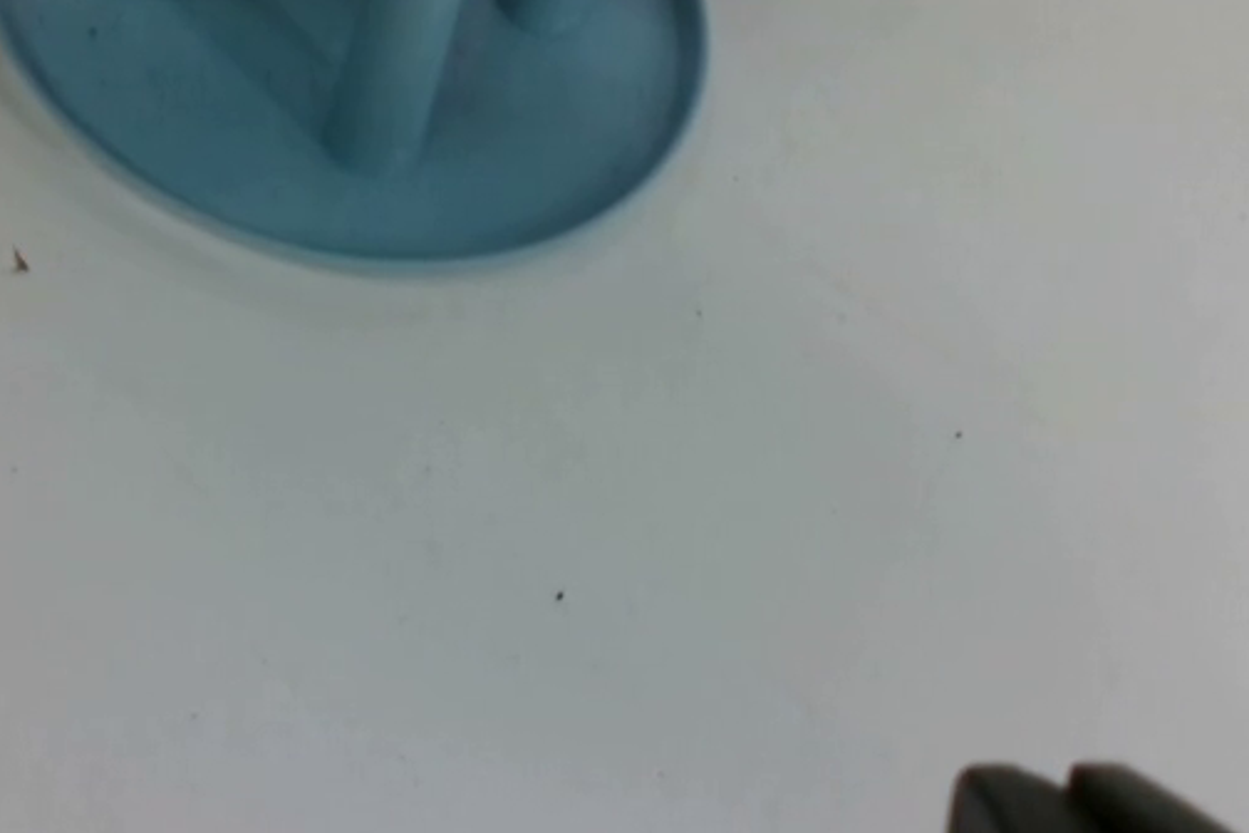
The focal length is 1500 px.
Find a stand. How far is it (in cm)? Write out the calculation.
Location: (293, 182)
Opposite edges: (8, 54), (705, 54)
Size in pixels = 705 - 8 = 697 px
Actual size ≈ 17.9 cm
Distance from the camera = focal length * actual size / size in pixels = 1500 * 17.9 / 697 = 38.5 cm
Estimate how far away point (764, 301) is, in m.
0.383
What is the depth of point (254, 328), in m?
0.341
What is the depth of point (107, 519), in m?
0.312
